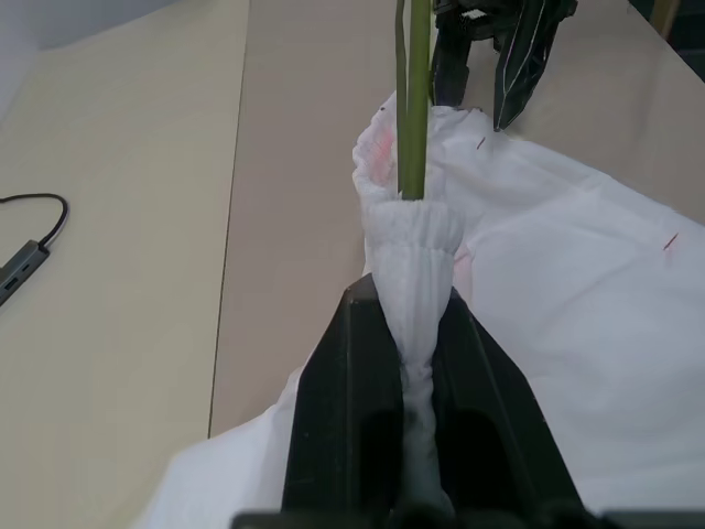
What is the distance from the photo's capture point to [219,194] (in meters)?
0.38

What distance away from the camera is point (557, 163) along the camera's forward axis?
11.26 inches

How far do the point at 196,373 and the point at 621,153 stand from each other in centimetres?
32.2

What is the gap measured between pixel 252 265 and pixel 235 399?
9.8cm

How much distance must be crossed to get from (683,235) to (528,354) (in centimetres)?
11.3

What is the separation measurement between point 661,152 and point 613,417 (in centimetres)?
18.1

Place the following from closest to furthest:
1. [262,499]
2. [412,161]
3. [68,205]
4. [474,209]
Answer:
[412,161]
[262,499]
[474,209]
[68,205]

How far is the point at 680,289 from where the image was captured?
0.759ft

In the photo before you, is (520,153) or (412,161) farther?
(520,153)

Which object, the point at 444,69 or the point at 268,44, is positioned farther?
the point at 268,44

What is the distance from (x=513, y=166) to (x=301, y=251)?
157mm

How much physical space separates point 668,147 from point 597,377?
0.559 ft

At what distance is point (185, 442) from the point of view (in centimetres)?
26.7

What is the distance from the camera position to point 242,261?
32.8 cm

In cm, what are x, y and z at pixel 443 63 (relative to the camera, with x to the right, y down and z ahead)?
(6.1, -13.7, 29.3)

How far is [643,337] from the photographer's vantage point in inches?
8.85

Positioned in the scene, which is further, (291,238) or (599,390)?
(291,238)

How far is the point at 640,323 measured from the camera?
229 millimetres

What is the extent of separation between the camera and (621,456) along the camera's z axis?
202 mm

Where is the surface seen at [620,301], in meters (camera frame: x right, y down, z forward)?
(0.147, 0.020, 0.237)

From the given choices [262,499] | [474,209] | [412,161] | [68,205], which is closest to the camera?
[412,161]

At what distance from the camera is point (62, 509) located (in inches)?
10.60

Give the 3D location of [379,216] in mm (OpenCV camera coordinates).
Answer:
(4, -8, 73)
